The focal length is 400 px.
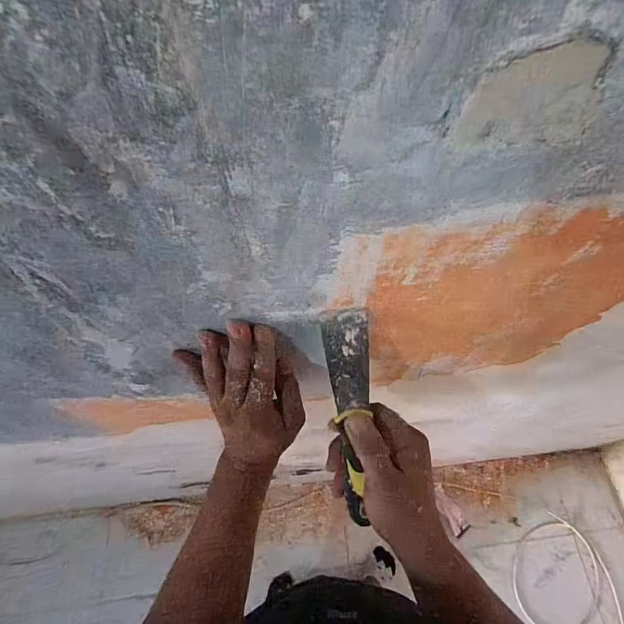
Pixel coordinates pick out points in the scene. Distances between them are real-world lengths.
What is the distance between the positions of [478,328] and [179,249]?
27.9cm

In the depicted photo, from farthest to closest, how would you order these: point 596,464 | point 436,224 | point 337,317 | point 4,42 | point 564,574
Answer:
point 596,464 > point 564,574 > point 337,317 > point 436,224 > point 4,42

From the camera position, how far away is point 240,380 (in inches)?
13.05

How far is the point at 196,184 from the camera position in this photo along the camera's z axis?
0.19 meters

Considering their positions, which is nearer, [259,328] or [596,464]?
[259,328]

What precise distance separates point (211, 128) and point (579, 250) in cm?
24.9

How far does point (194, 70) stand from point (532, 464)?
1635 millimetres

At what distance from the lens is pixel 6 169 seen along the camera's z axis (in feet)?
0.57

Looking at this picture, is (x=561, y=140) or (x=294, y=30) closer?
(x=294, y=30)

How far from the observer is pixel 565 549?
4.112 ft

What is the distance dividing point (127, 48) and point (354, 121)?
0.272ft

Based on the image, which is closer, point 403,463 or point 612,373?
point 403,463

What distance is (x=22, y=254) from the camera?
22.2cm

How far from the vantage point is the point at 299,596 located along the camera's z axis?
0.41m

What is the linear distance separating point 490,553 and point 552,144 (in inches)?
59.20

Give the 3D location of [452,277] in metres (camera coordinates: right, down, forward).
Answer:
(0.101, -0.023, 0.281)

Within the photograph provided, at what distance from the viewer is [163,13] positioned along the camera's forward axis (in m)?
0.13

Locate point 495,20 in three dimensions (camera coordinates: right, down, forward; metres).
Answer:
(0.063, -0.098, 0.139)

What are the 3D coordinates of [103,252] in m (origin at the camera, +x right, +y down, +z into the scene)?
(-0.113, -0.031, 0.225)

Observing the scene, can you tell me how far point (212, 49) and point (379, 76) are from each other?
2.33 inches

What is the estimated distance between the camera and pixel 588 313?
14.06 inches

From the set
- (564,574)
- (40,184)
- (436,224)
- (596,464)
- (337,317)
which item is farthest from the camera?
(596,464)

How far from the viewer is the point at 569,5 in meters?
0.14
